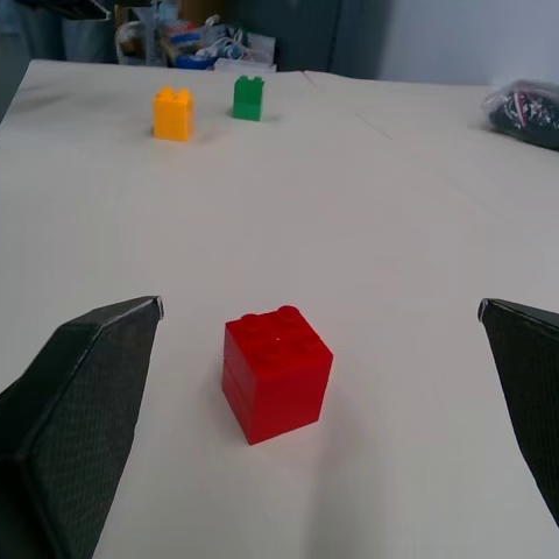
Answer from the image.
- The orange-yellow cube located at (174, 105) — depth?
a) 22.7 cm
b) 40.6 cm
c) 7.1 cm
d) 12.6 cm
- b) 40.6 cm
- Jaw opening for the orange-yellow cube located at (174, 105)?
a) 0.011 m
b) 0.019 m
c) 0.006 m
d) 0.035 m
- d) 0.035 m
